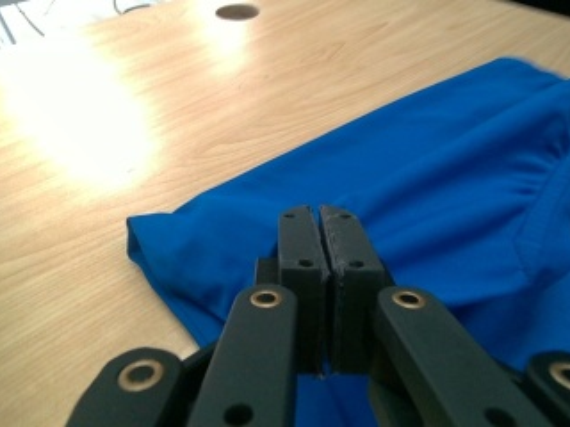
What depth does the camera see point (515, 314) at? approximately 0.176 meters
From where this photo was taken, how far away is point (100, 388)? approximately 0.054 meters
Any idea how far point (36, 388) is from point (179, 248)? approximately 0.080 meters
